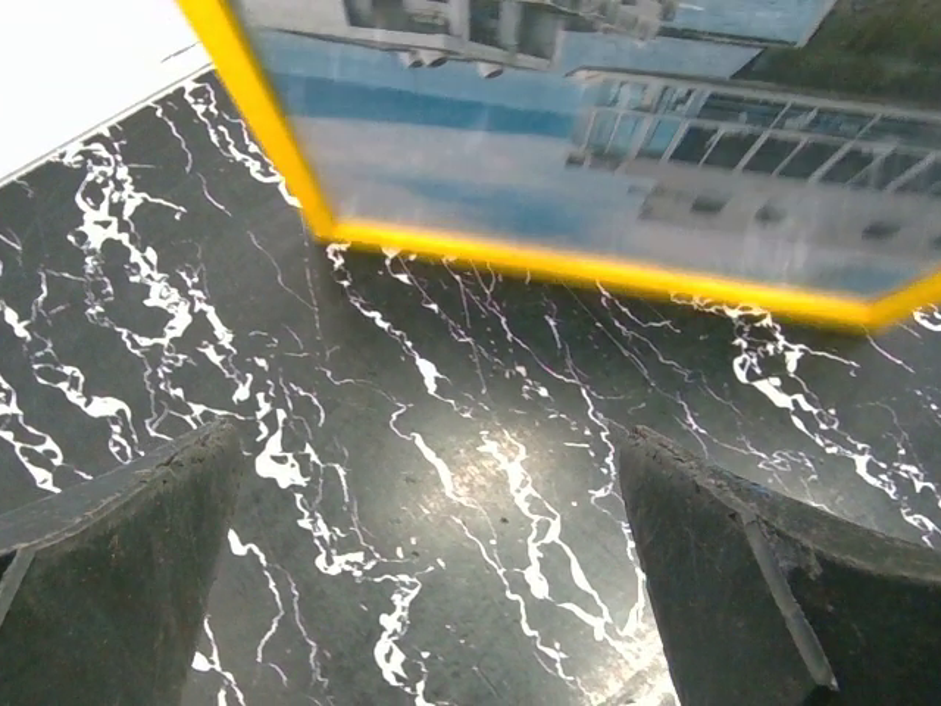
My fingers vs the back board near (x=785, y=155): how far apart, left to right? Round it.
Right by 7 inches.
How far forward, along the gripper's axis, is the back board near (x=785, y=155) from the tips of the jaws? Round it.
8 inches.
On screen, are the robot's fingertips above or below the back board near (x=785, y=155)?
Below.
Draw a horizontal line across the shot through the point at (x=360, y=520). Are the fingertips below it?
No.
